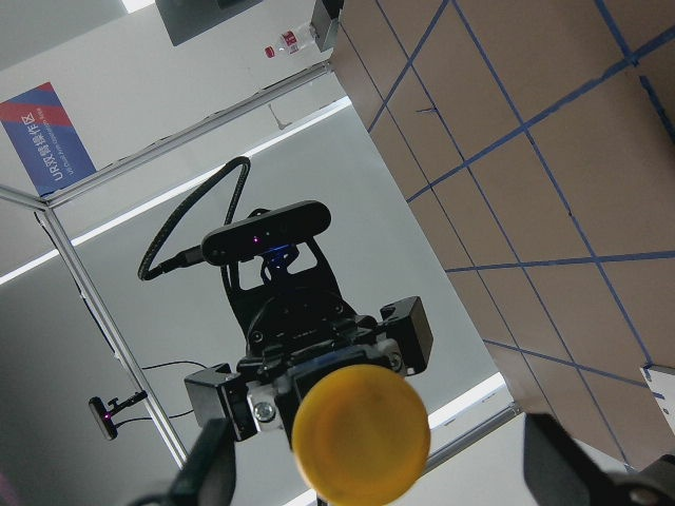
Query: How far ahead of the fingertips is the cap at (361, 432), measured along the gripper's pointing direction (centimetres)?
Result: 0.9
